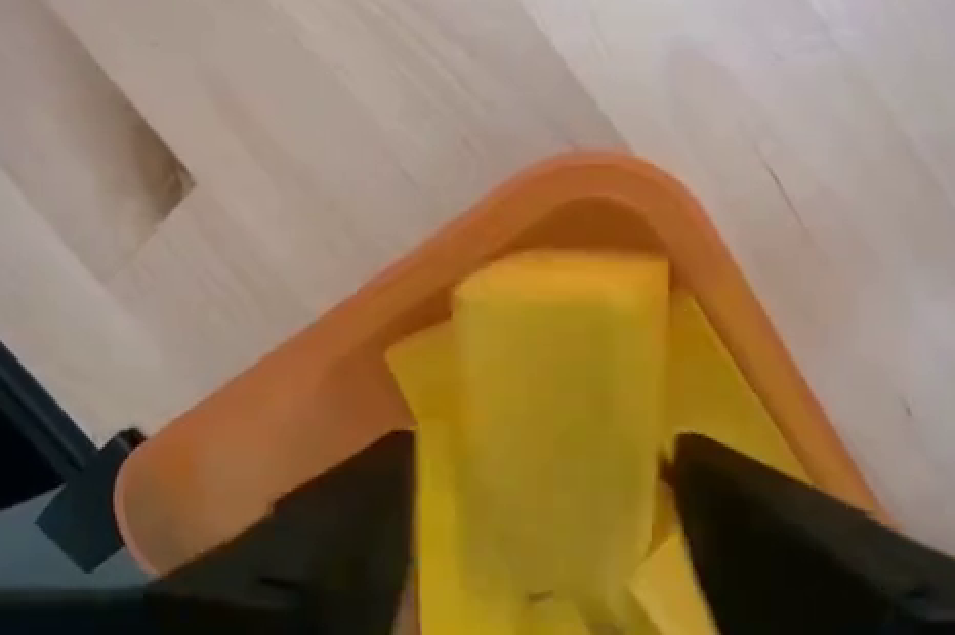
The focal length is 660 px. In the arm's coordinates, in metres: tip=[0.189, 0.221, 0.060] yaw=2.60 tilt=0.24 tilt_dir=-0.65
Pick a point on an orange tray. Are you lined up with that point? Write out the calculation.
Orange tray: at (312, 404)
Spot straight below the gripper: (593, 329)
Gap right in the image ≈ -0.077 m
Gap up in the image ≈ -0.025 m
Image right, in the arm's axes = (cos(yaw), sin(yaw)) = (cos(2.60), sin(2.60)) = (-0.857, 0.516)
Image up, in the arm's axes = (-sin(yaw), cos(yaw)) = (-0.516, -0.857)
Move = gap right × image right + gap up × image up = -0.077 × (-0.857, 0.516) + (-0.025) × (-0.516, -0.857) = (0.079, -0.018) m
Target = tip + move = (0.189, 0.221) + (0.079, -0.018) = (0.268, 0.203) m
Length of the move = √(0.079² + (-0.018)²) = 0.081 m
Lined up (within 0.02 m)? 0.081 ≥ 0.02, so no
